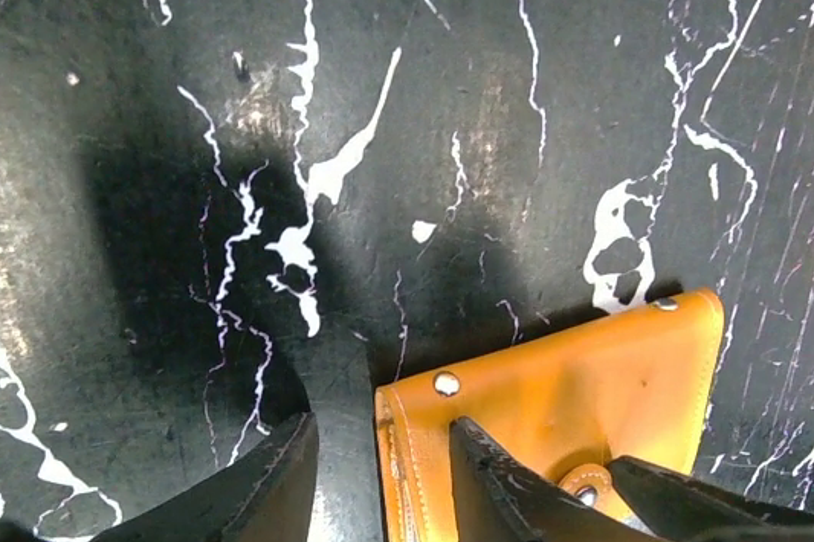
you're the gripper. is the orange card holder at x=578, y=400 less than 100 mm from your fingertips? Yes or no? yes
